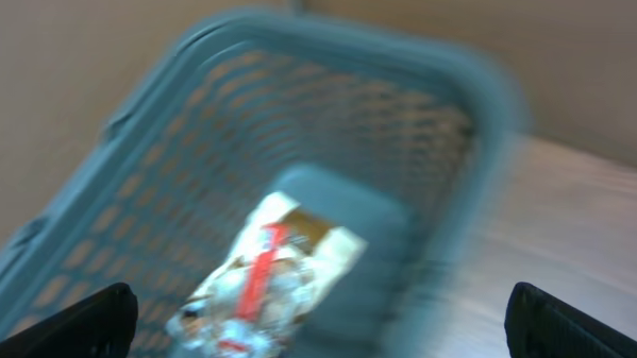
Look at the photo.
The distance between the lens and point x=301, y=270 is 45.2 cm.
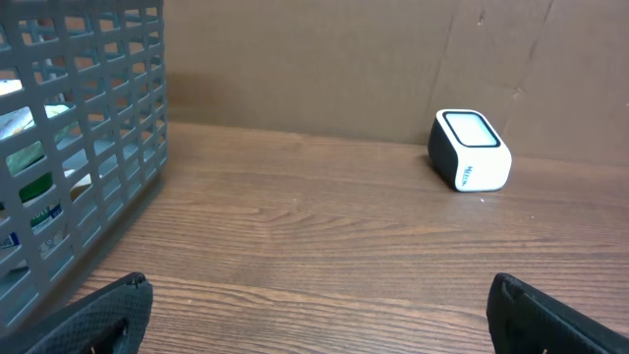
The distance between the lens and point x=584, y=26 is 50.1 cm.
